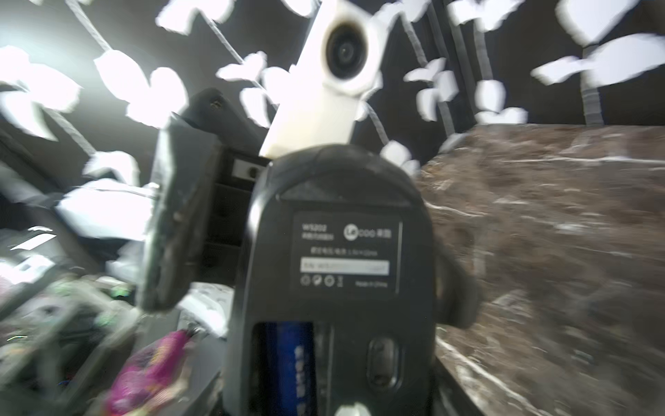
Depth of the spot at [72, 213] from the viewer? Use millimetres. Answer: About 276 mm.
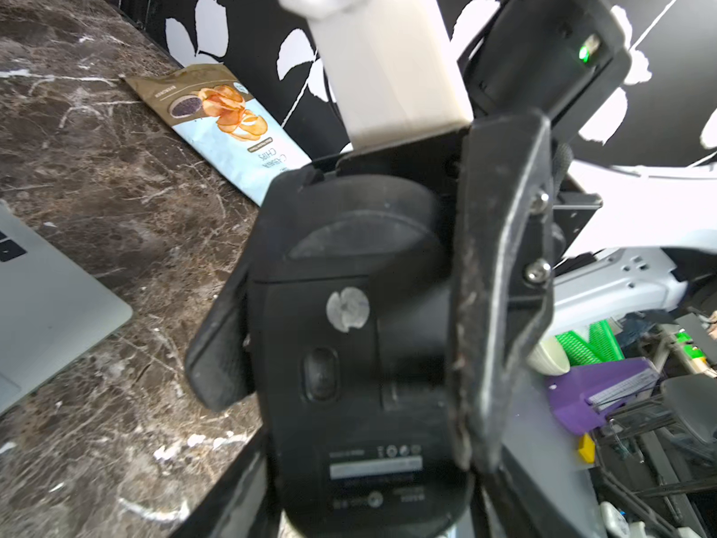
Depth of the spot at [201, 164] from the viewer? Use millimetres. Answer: About 454 mm.
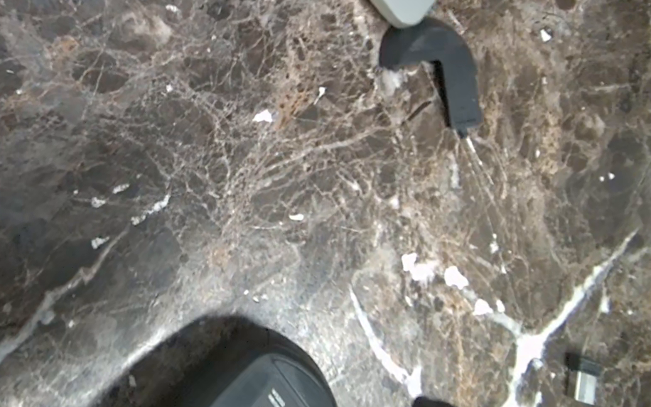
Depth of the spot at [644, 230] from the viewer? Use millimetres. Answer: About 320 mm.
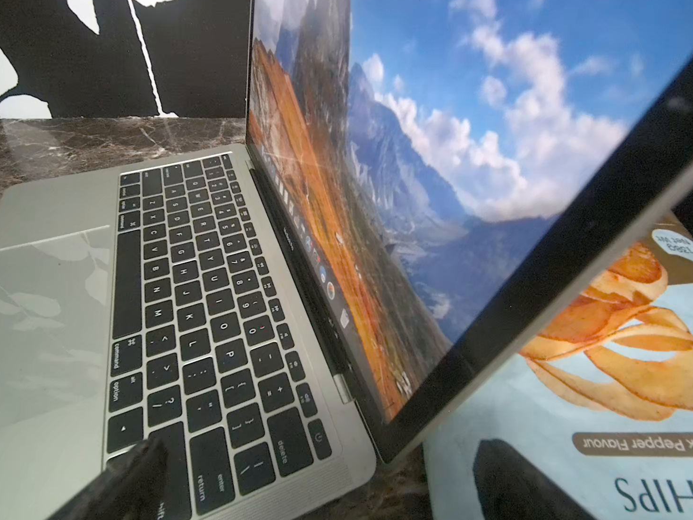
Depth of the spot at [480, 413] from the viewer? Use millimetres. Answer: About 160 mm.
